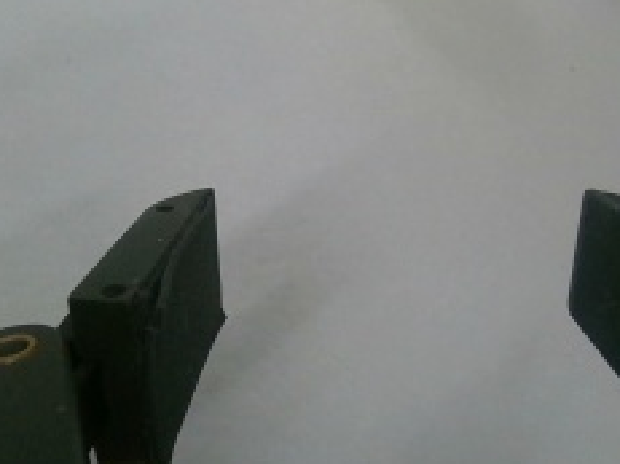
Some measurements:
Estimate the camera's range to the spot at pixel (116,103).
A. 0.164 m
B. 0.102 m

A

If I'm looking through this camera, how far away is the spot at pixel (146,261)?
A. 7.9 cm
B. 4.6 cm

A

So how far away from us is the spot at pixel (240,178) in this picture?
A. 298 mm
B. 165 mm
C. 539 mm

B

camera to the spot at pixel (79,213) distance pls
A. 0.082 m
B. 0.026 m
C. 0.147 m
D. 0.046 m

C

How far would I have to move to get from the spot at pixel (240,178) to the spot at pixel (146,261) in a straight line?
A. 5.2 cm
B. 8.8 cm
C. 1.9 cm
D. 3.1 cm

B

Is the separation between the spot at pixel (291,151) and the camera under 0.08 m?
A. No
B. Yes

A

